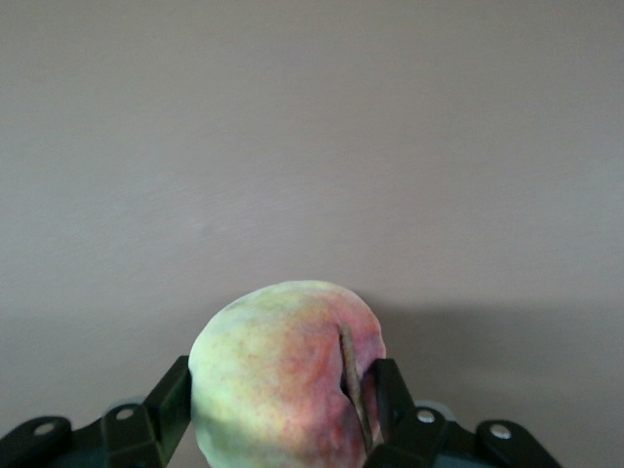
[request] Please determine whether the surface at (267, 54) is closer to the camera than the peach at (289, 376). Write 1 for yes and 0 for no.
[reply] 0
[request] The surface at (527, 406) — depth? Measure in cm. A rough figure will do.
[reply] 18 centimetres.
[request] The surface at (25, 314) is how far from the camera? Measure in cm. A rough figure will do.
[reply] 20 centimetres.
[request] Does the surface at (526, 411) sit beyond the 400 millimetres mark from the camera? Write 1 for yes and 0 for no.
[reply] 0
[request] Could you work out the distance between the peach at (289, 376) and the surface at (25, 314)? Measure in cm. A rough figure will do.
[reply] 17 centimetres.
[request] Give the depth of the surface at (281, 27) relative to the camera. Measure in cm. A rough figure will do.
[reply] 21 centimetres.
